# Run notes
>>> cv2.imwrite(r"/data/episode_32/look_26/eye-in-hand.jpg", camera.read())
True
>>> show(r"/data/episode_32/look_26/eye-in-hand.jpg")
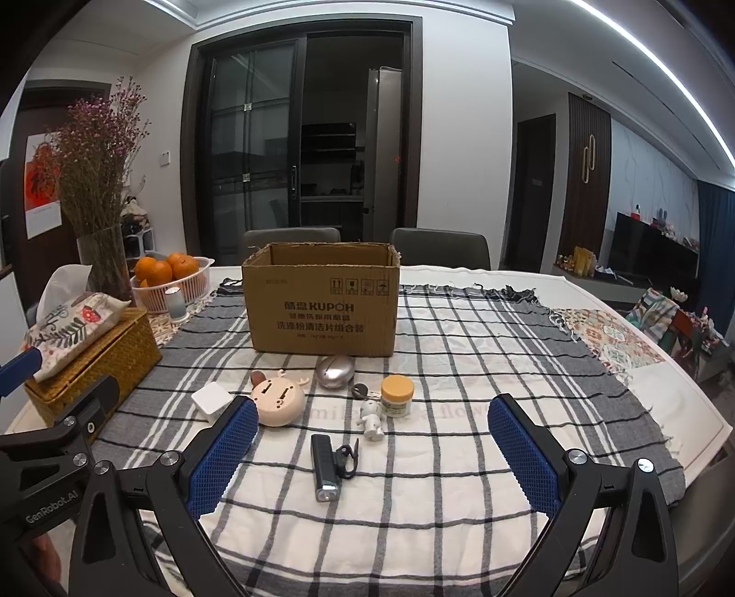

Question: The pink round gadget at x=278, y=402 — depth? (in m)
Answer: 0.307

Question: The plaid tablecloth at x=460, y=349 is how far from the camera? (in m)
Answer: 0.474

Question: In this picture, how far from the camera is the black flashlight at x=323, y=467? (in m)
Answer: 0.237

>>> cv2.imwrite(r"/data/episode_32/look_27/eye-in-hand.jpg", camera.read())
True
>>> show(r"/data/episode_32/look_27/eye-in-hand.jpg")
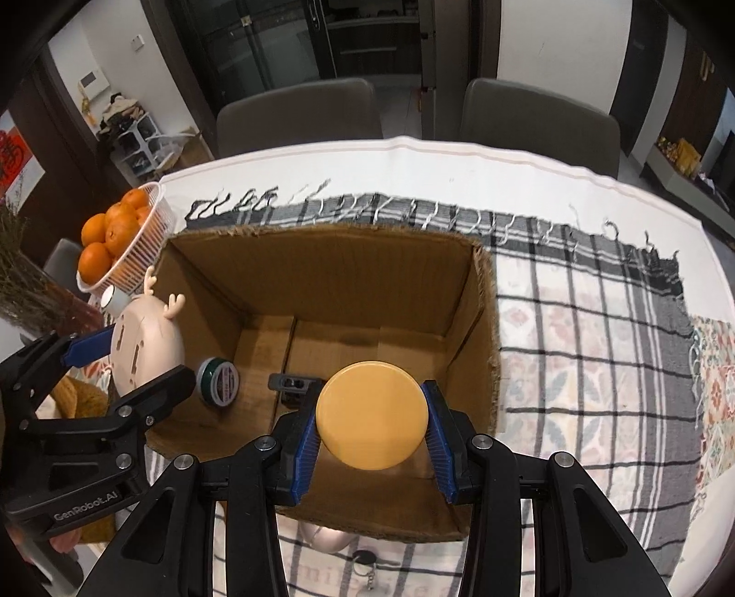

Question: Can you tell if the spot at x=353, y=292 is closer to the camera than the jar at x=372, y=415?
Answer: no

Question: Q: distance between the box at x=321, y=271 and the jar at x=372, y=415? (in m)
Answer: 0.125

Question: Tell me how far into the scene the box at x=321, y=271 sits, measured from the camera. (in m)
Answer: 0.194

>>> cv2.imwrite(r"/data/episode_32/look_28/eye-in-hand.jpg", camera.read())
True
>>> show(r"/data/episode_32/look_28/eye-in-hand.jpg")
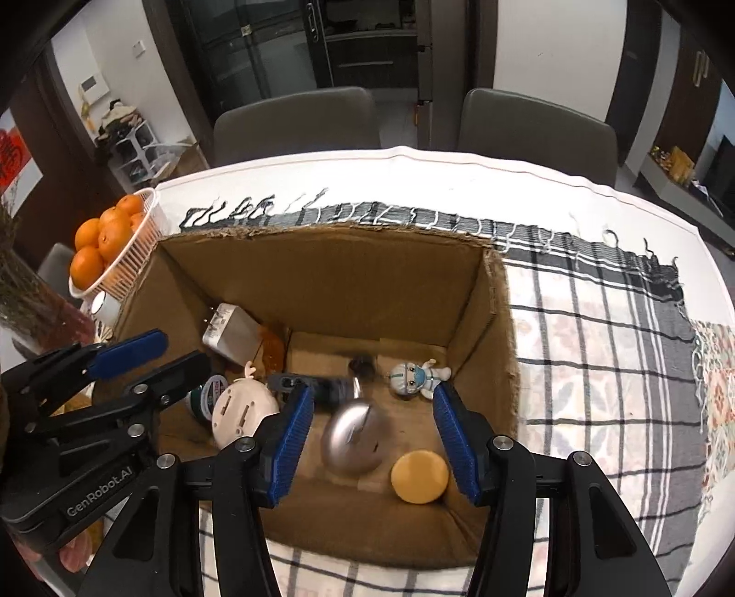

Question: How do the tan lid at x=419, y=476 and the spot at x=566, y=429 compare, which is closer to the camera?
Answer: tan lid at x=419, y=476

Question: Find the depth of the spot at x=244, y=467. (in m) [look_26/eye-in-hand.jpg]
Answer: 0.251

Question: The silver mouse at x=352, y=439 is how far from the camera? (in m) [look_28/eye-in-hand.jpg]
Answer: 0.188

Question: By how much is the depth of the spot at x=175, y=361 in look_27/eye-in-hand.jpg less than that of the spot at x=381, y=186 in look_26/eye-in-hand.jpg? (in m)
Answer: 1.621

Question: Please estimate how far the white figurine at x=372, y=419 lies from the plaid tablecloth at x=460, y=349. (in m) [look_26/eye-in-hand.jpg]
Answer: 0.234

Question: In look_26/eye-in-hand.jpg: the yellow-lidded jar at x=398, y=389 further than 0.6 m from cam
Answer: no

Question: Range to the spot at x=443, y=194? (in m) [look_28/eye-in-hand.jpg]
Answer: 0.370

